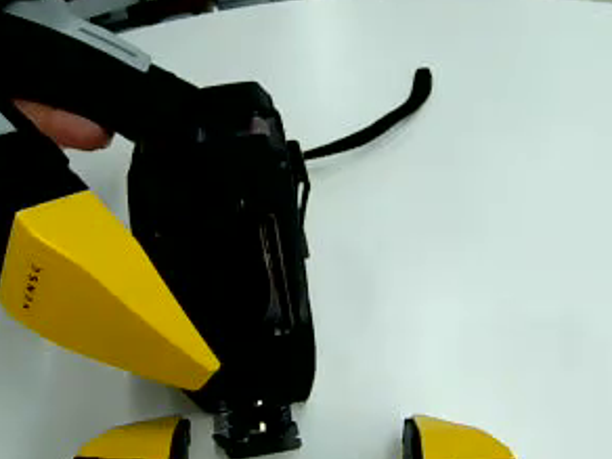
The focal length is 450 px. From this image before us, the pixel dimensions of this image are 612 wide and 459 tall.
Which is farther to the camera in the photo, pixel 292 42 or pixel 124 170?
pixel 292 42

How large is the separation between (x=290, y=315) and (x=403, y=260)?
77 mm

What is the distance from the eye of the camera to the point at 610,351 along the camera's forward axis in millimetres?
143

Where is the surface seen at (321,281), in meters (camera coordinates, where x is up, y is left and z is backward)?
(-0.022, -0.006, -0.181)

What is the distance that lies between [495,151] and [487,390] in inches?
5.42

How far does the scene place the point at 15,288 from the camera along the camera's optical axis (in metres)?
0.073

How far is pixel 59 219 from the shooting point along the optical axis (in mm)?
75

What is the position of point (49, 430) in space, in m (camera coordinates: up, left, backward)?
(-0.079, 0.098, -0.138)

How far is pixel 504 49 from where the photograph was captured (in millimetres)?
314

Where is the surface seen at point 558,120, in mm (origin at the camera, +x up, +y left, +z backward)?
(67, -162, -244)

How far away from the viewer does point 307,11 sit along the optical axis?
390 millimetres

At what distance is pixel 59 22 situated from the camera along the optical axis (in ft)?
0.441

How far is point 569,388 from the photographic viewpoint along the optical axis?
5.37 inches

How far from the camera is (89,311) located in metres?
0.076

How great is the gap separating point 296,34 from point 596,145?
0.251 metres

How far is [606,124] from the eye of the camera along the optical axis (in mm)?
239

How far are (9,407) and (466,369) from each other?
18.1cm

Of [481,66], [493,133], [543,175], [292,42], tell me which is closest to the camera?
[543,175]

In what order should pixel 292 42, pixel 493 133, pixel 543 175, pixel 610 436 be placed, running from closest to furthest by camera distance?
pixel 610 436, pixel 543 175, pixel 493 133, pixel 292 42

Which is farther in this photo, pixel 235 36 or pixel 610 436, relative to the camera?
pixel 235 36

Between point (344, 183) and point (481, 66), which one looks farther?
point (481, 66)

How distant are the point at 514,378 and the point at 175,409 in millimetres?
123
